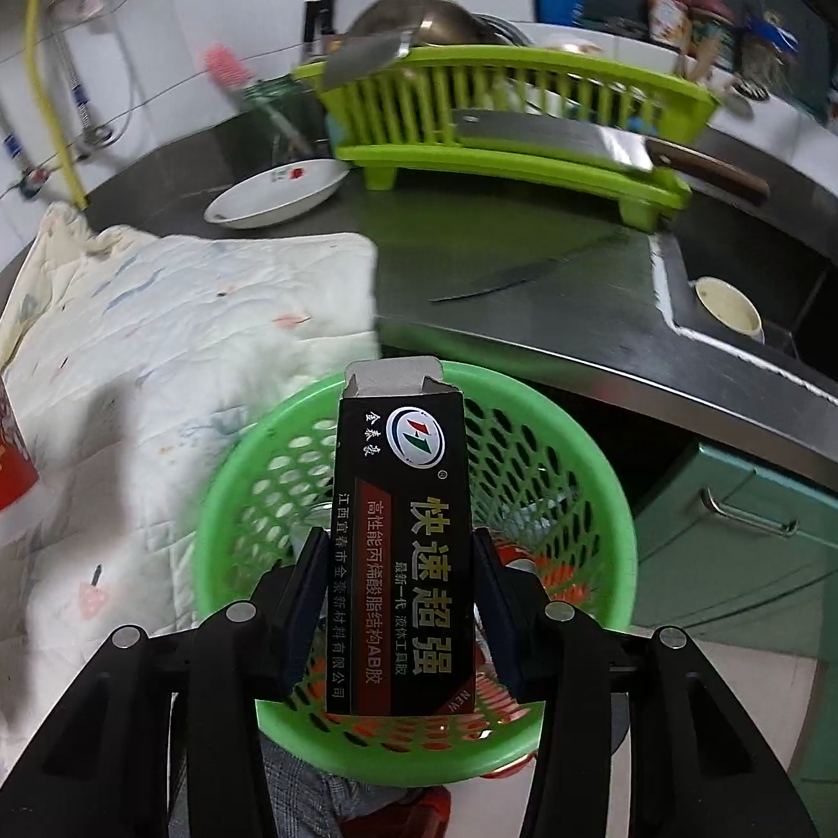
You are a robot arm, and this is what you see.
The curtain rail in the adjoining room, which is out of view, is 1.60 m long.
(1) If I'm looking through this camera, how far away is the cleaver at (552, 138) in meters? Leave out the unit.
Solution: 0.262
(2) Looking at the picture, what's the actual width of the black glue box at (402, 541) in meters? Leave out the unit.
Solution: 0.041
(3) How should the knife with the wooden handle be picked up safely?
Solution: It should be grasped by its wooden handle, keeping clear of the blade.
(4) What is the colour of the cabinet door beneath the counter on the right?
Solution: Muted teal green
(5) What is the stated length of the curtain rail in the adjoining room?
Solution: 1.60 m
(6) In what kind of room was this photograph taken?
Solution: A kitchen
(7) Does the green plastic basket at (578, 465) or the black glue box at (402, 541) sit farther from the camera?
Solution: green plastic basket
